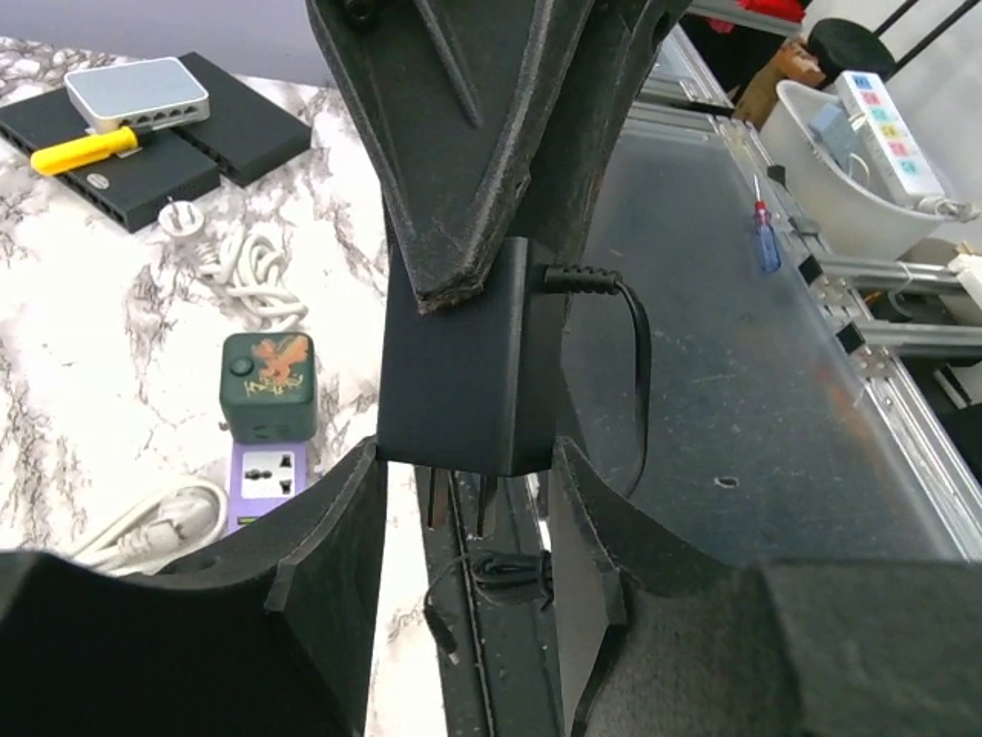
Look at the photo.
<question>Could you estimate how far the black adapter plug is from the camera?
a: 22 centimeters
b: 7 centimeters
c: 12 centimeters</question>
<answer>c</answer>
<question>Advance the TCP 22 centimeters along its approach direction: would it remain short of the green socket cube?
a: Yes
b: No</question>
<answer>b</answer>
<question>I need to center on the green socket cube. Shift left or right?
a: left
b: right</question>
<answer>a</answer>
